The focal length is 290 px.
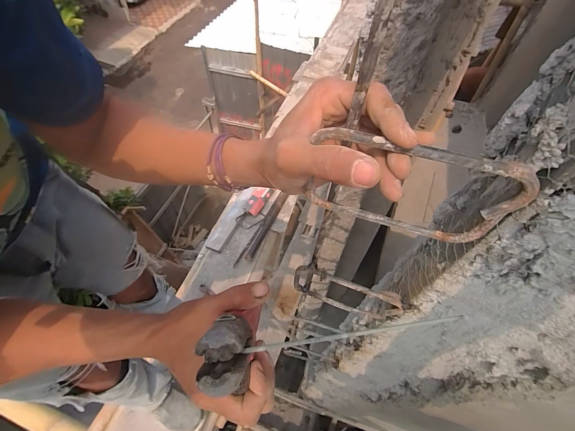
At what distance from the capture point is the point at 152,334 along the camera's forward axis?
261 mm

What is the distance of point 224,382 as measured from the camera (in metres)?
0.159

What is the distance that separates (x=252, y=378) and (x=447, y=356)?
34.7cm

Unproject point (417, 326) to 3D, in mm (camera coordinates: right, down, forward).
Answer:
(185, 158, 405)

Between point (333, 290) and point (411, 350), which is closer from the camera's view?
point (411, 350)

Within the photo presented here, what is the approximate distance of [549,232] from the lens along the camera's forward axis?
7.93 inches

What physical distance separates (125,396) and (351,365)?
0.588 meters

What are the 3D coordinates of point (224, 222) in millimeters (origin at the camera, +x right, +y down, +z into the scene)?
(-304, 35, 1429)

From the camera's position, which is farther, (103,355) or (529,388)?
(529,388)

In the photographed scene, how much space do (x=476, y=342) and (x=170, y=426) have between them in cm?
100.2

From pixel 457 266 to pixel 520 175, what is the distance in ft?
0.409

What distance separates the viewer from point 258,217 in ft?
4.761

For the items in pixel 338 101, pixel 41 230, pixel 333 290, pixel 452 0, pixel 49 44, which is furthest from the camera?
pixel 333 290

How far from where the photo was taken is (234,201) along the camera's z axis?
1.561 m

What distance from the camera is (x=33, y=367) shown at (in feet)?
0.910

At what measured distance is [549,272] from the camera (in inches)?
8.79

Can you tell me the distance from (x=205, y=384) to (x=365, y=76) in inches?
7.61

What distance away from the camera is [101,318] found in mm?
283

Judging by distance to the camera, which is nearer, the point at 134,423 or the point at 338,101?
the point at 338,101

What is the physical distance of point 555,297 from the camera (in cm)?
23.9

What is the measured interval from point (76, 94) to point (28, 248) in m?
0.282

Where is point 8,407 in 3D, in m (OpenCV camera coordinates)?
(-1.094, 0.756, 1.169)

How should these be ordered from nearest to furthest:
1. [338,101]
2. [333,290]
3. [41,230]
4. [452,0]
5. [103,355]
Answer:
1. [338,101]
2. [103,355]
3. [41,230]
4. [452,0]
5. [333,290]
